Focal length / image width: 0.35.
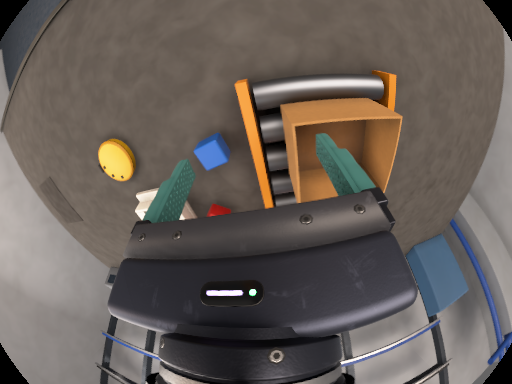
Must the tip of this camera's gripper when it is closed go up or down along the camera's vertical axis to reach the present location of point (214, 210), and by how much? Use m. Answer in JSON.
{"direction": "down", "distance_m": 0.076}

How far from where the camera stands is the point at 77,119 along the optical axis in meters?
0.258

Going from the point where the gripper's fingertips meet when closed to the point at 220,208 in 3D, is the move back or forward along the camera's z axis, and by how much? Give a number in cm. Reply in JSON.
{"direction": "forward", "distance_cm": 29.0}

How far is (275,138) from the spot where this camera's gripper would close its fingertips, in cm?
15.1

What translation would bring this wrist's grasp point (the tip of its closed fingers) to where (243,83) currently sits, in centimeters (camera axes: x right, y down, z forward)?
(-1.4, -11.9, 6.8)

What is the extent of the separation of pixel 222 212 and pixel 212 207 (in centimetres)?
2.8

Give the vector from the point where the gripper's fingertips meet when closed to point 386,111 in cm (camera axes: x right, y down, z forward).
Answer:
(17.4, -7.3, 2.4)

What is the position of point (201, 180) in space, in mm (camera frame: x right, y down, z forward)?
(-124, -26, 396)

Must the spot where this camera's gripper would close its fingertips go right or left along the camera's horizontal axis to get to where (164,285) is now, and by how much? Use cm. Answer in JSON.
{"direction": "left", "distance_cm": 2.7}

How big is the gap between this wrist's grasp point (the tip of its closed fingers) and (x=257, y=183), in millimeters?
255

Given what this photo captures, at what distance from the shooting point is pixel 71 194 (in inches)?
16.45

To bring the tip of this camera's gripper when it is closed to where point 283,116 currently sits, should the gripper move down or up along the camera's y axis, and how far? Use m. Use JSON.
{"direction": "up", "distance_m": 0.075}

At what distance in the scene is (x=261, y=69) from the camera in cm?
24.7

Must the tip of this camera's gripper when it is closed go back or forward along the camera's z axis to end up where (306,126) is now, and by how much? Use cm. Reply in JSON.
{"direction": "forward", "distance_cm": 11.4}

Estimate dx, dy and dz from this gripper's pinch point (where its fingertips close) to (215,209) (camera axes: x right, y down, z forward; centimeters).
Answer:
(-9.5, 7.4, 28.0)

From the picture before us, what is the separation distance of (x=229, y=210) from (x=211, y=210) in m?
0.049

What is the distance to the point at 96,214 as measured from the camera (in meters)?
0.485

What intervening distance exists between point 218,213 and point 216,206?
0.071 ft

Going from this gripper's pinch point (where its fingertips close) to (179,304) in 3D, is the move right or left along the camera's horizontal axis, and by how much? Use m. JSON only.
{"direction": "left", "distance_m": 0.019}

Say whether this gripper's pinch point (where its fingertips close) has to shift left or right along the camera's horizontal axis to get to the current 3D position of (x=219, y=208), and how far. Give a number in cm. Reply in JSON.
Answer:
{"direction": "left", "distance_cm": 8.7}
